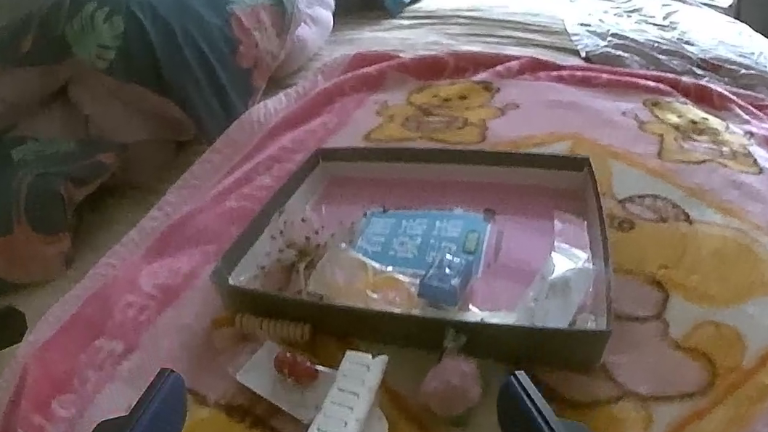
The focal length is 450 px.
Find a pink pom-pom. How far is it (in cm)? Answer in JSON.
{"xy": [452, 386], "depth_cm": 24.7}
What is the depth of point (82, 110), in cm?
59.8
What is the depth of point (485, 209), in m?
0.412
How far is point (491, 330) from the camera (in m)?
0.266
